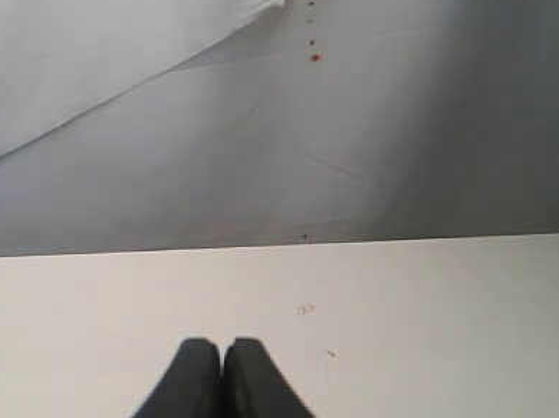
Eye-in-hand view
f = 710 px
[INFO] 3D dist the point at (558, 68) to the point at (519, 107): 6.3 centimetres
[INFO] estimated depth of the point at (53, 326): 56.9 centimetres
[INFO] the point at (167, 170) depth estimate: 94.1 centimetres
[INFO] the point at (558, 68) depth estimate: 93.9 centimetres
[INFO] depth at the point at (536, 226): 102.5 centimetres
